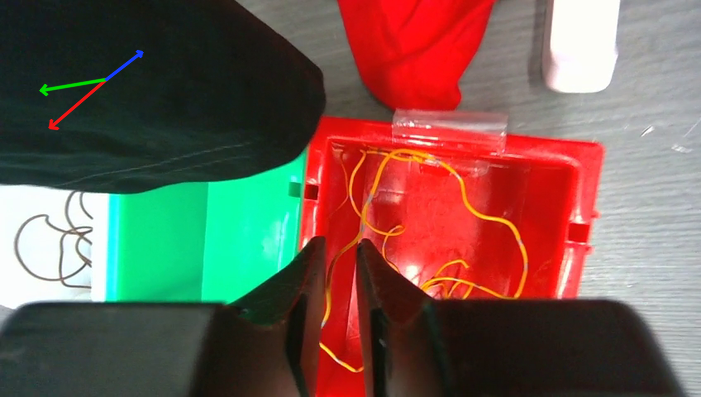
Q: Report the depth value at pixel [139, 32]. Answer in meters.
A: 0.063
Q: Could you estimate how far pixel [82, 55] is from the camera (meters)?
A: 0.059
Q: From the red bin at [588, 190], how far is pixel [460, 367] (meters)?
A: 0.131
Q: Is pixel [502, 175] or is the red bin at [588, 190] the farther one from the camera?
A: pixel [502, 175]
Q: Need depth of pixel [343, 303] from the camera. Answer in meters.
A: 0.224
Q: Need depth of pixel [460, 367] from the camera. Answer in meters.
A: 0.033
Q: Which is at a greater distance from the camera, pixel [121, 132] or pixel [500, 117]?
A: pixel [500, 117]
